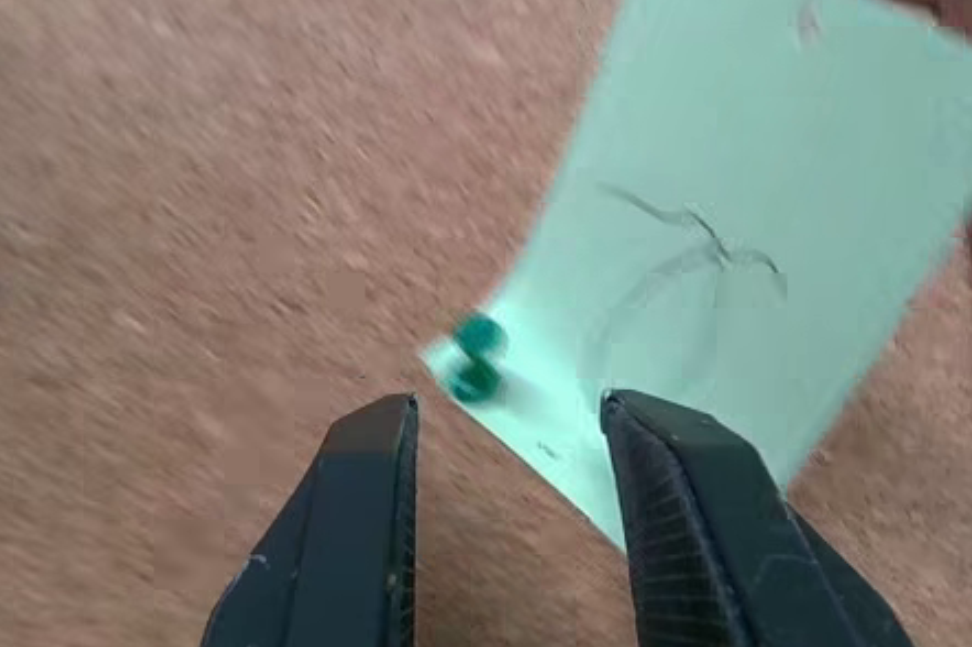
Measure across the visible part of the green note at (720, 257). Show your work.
Physical size ≈ 5.3 cm
Endpoints: (556, 181), (888, 336)
Size in pixels = √((888 - 556)² + (336 - 181)²) = 366 px
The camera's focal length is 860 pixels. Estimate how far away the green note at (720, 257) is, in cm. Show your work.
Depth = focal length × physical size / size in pixels = 860 × 5.3 / 366 = 12.5 cm
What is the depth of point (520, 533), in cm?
11.3
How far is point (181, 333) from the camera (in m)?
0.129
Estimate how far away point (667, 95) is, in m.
0.121
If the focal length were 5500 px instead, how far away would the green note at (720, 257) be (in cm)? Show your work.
Depth = focal length × physical size / size in pixels = 5500 × 5.3 / 366 = 79.6 cm
